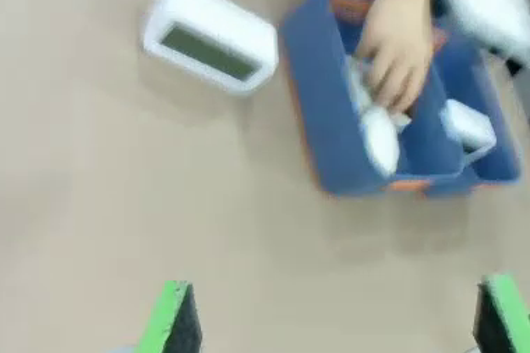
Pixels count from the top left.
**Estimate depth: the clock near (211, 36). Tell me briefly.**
476 mm.

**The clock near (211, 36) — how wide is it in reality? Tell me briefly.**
Around 87 mm, I'd say.

